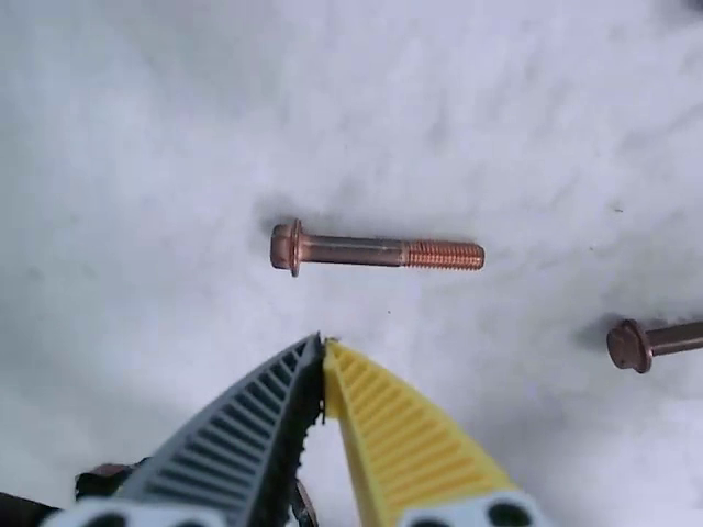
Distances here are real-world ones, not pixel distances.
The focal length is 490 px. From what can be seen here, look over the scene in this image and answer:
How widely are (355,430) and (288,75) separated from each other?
10.8 cm

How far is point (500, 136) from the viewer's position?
0.16 meters

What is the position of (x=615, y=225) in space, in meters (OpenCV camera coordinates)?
(0.090, -0.014, 0.171)

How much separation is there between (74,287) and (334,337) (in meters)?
0.11

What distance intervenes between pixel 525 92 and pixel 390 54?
4.2cm

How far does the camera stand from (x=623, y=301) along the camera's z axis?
18.7 centimetres

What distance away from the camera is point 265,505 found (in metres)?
0.08

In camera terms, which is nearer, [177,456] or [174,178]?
[177,456]

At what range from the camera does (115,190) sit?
17.9 cm

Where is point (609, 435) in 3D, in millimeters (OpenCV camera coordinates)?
(117, 78, 227)

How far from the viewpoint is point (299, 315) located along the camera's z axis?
20.4cm

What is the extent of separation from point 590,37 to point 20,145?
0.19 m

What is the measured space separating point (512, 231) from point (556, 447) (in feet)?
0.40

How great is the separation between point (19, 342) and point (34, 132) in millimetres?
105

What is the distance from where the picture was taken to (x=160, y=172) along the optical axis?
0.17 m

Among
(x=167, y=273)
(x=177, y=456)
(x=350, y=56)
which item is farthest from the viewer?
(x=167, y=273)

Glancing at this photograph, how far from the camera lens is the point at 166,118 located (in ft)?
0.54

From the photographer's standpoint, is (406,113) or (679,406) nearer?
(406,113)

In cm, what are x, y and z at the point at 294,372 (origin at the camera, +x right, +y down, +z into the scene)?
(-1.4, 2.5, 11.5)

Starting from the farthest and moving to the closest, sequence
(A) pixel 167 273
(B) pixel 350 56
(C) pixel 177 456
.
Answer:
(A) pixel 167 273
(B) pixel 350 56
(C) pixel 177 456

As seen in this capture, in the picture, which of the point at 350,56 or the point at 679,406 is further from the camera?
the point at 679,406

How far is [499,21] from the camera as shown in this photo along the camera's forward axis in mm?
140

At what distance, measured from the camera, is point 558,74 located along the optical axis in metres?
0.15
